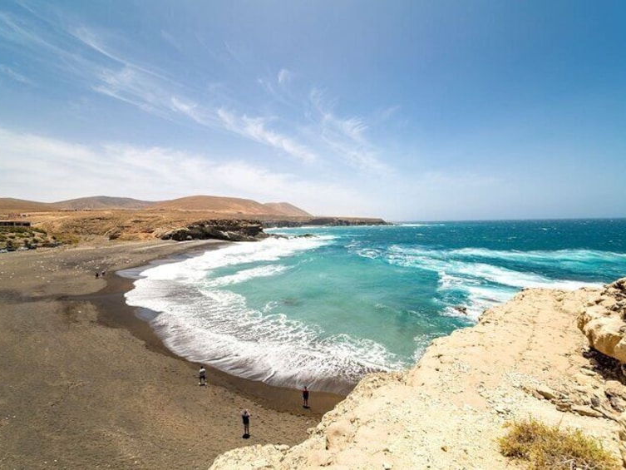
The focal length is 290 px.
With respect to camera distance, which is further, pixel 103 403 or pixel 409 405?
pixel 103 403

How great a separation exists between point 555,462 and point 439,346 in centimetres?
655

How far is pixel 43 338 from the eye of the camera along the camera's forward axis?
16.5 m

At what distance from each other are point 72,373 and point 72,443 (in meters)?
5.15

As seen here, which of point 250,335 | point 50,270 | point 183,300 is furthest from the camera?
point 50,270

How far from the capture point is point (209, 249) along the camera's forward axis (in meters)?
58.8

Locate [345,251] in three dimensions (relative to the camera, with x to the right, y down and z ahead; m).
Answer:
(6.43, 3.49, 59.73)

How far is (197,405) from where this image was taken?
1172 centimetres

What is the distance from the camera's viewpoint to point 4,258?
39.4 meters

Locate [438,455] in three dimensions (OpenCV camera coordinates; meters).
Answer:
(2.54, 4.49, 6.09)

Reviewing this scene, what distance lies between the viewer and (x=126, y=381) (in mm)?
12901

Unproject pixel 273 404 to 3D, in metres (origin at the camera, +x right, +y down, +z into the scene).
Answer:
(-1.65, 7.07, 12.13)

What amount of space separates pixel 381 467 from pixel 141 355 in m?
14.4

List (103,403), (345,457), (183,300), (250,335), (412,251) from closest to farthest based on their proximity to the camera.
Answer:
(345,457)
(103,403)
(250,335)
(183,300)
(412,251)

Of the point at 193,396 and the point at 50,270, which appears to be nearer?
the point at 193,396

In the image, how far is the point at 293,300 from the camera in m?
25.3

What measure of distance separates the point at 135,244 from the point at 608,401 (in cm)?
6661

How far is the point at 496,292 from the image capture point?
27499 mm

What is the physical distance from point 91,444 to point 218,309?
13.4 metres

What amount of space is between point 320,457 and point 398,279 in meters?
27.9

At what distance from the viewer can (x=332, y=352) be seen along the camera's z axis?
53.0 feet

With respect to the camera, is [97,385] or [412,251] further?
[412,251]

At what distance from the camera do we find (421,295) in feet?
86.8
